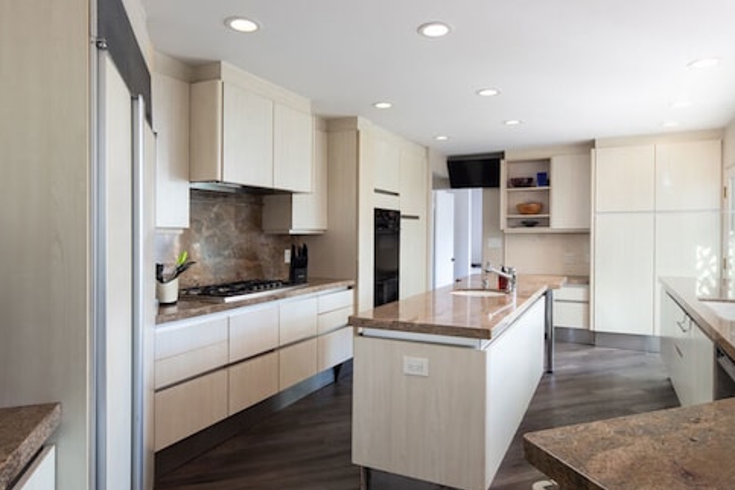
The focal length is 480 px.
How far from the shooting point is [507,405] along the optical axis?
2348 millimetres

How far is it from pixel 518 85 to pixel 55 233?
120 inches

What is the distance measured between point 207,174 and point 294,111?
38.0 inches

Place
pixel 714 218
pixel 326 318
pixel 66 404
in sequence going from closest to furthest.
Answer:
pixel 66 404
pixel 326 318
pixel 714 218

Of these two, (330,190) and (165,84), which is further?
(330,190)

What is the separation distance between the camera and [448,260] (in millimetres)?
6662

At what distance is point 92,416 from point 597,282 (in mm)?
5122

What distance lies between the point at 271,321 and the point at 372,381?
121cm

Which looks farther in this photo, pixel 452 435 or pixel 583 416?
pixel 583 416

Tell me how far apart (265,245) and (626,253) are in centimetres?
375

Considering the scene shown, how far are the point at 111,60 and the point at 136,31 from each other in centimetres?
76

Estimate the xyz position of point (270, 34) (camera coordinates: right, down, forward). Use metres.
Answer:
(-0.51, -1.10, 2.54)

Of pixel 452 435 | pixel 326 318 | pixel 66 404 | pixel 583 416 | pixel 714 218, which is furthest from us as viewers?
pixel 714 218

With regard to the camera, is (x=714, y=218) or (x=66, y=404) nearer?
(x=66, y=404)

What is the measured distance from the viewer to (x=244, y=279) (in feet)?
12.4

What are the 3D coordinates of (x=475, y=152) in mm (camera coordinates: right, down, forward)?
(1386, -1176, 6130)

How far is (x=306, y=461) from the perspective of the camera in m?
2.64

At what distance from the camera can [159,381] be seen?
7.77 ft

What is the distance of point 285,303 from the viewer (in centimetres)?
333

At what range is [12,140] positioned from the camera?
112cm

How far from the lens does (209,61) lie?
2.97m

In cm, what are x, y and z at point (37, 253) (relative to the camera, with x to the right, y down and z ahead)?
(-75, 2, 112)

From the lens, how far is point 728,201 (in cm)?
452
